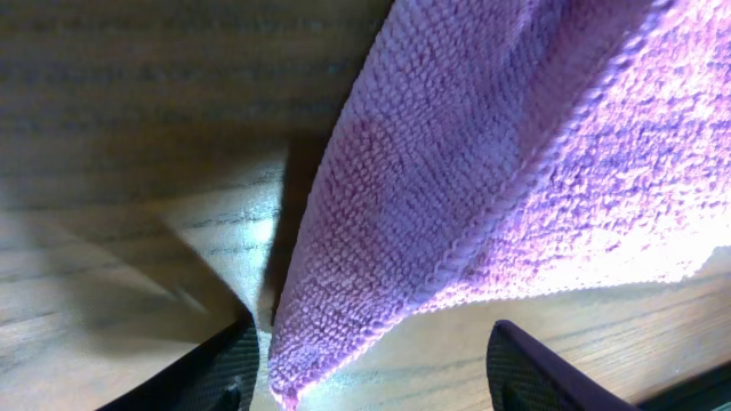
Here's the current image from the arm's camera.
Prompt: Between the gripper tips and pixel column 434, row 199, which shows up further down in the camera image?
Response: In the camera image, the gripper tips appear further down.

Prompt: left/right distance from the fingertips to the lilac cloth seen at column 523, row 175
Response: From here, 3.4 cm to the right.

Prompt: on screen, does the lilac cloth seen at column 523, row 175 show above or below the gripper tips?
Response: The lilac cloth seen at column 523, row 175 appears above the gripper tips in the image.

